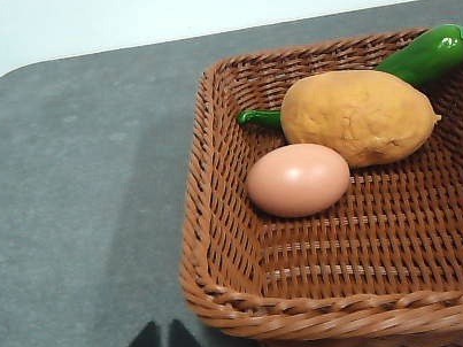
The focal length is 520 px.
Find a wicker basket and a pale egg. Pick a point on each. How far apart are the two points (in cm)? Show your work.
Wicker basket: at (329, 302), depth ≈ 19.1 cm
Pale egg: at (296, 178), depth ≈ 29.7 cm
Difference across the image ≈ 5.4 cm
Depth difference = 29.7 − 19.1 = 10.6 cm
Total distance = √(difference across the image² + depth difference²) = √(5.4² + 10.6²) = 11.9 cm
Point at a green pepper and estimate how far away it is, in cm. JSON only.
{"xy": [426, 53], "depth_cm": 35.3}
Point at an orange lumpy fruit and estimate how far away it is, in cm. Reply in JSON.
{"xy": [360, 117], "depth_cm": 31.4}
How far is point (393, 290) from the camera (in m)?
0.26
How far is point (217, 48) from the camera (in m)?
0.65
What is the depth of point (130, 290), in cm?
30.8
